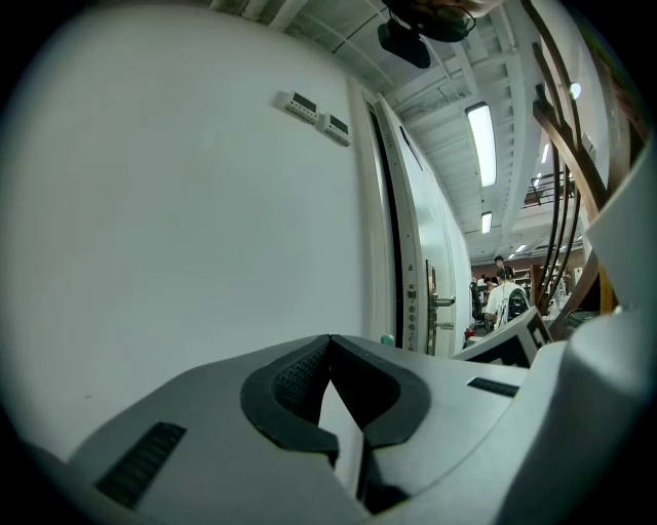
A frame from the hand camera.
Which one is closer up, the door at column 423, row 256 or the point at column 225, row 223?
point at column 225, row 223
Can you estimate how far the door at column 423, row 256 is from the point at column 225, row 223 in inches?
19.0
What distance separates the point at column 347, row 321 from the camera in inches?
11.5
Report the depth value at the point at column 192, row 238. In inches, please.
6.0
I'm checking: the point at column 280, row 207 further than 23 inches from the camera?
no
What distance is the point at column 352, row 321 from the camera at in inches?
11.9
